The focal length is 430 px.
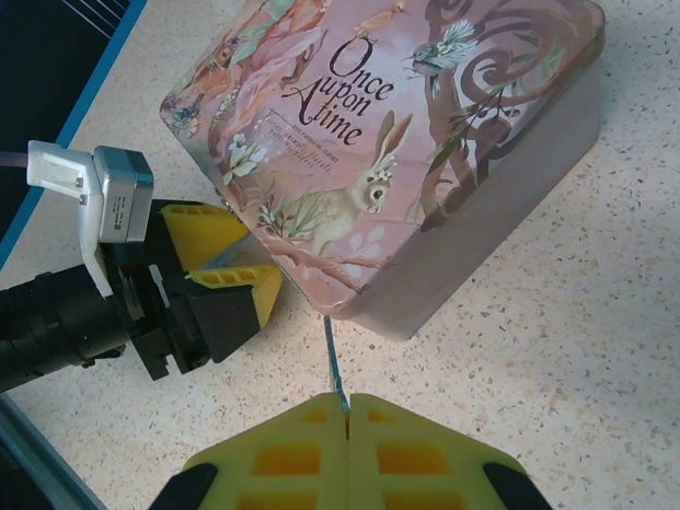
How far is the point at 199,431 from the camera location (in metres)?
0.309

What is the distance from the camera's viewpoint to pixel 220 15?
517 mm

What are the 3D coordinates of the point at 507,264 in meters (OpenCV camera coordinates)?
(0.095, 0.005, 0.243)

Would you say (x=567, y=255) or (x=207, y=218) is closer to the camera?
(x=567, y=255)

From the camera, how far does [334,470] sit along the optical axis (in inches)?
2.45

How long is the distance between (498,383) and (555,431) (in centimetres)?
3.4

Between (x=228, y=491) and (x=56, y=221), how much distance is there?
0.599 metres

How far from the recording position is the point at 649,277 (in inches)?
8.12

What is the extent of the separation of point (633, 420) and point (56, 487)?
0.435m

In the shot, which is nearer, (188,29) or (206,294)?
(206,294)

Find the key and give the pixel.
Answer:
(334, 358)

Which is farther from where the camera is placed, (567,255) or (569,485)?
(567,255)

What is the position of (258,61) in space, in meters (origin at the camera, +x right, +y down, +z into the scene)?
(-0.054, -0.128, 0.285)

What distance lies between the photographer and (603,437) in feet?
0.634

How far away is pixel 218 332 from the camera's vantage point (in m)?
0.254

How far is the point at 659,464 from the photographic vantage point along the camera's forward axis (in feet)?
0.592

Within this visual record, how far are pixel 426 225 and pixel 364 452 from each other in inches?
5.11

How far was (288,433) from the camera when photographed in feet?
0.240
